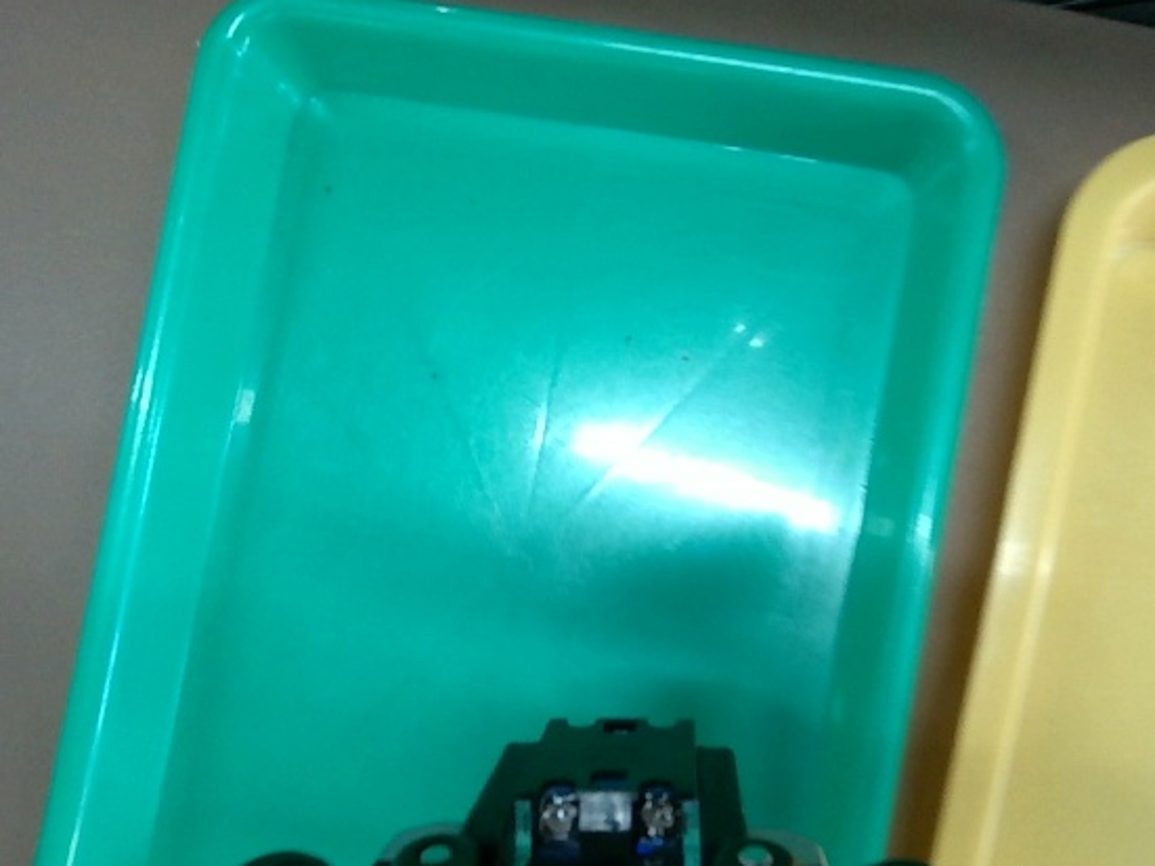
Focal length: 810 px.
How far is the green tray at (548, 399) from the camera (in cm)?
24.6
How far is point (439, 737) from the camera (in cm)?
26.6
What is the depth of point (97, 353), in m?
0.277
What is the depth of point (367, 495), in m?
0.270
